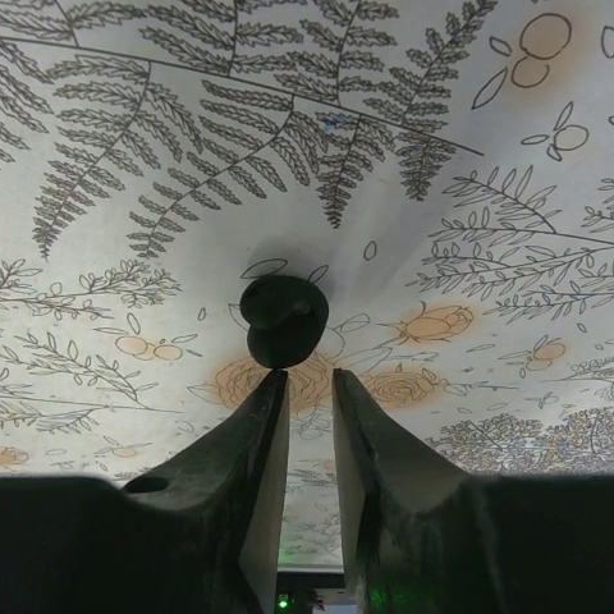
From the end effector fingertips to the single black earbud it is 0.8 inches.
